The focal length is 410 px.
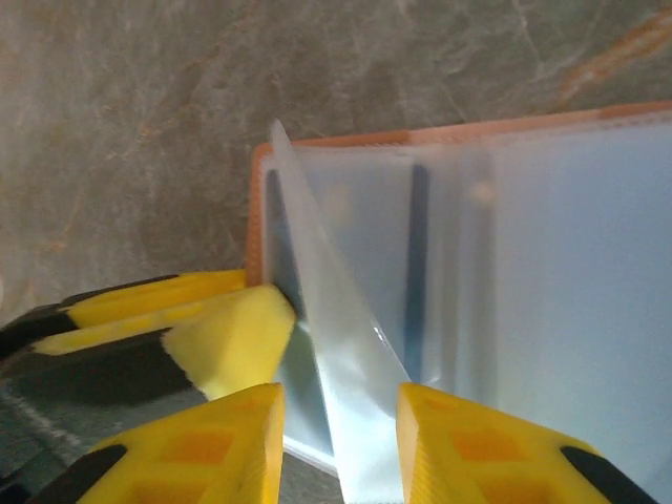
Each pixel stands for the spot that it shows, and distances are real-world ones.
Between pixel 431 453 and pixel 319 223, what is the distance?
0.241ft

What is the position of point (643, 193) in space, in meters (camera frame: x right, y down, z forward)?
(0.056, -0.010, 0.075)

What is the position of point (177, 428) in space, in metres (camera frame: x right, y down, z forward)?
(-0.028, 0.031, 0.071)

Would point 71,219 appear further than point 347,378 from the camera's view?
Yes

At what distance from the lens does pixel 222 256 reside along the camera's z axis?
6.62 inches

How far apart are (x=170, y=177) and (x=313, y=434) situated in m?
0.130

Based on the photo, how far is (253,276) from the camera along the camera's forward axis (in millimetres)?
143

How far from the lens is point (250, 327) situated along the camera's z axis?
4.35 inches

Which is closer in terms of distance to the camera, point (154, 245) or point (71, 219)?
point (154, 245)

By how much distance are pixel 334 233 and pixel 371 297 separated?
0.022 meters

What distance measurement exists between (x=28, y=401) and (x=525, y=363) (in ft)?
0.350

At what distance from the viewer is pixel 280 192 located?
0.437 feet

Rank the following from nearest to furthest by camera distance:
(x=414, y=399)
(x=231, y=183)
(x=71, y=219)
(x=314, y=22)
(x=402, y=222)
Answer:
(x=414, y=399)
(x=402, y=222)
(x=314, y=22)
(x=231, y=183)
(x=71, y=219)

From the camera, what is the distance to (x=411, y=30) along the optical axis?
0.349 feet

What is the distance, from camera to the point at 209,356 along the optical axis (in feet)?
0.322

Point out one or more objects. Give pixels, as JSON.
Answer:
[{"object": "clear page", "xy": [336, 378]}]

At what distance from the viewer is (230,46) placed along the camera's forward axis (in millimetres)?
155

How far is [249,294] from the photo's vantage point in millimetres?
116
